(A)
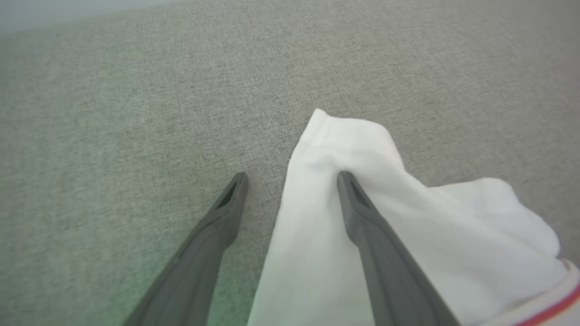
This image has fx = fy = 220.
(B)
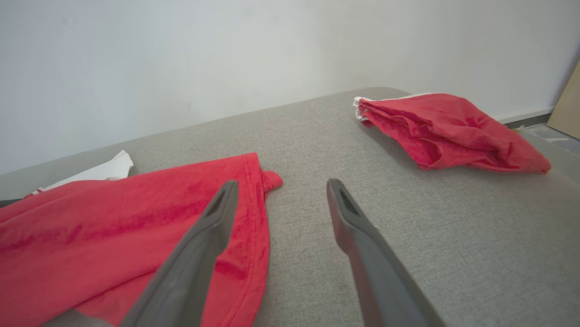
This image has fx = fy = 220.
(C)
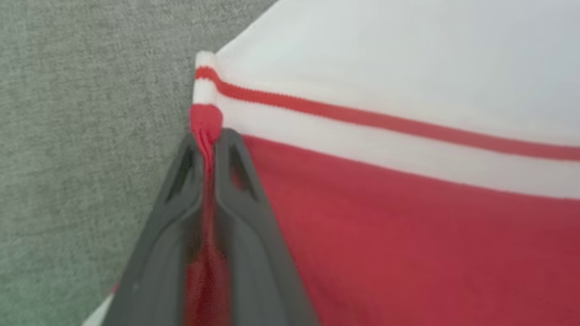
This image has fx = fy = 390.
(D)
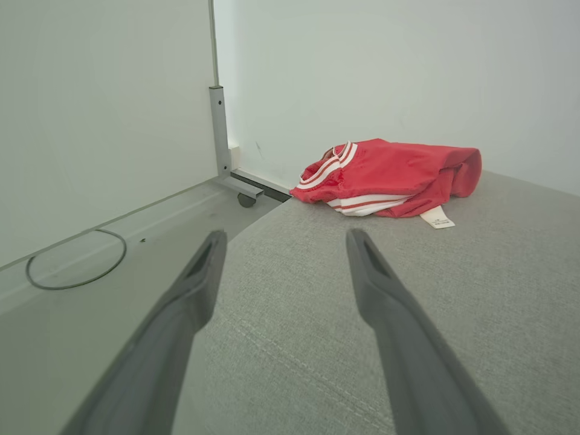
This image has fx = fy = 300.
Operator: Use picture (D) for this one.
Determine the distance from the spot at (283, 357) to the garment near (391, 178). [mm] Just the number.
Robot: 249
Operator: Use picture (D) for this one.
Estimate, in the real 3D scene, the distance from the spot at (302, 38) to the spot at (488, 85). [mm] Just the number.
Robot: 473
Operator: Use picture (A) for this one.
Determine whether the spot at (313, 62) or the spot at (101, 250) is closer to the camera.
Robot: spot at (101, 250)
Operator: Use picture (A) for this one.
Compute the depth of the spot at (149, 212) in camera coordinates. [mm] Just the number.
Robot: 92
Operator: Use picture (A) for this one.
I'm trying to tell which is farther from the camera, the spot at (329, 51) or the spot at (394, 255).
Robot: spot at (329, 51)
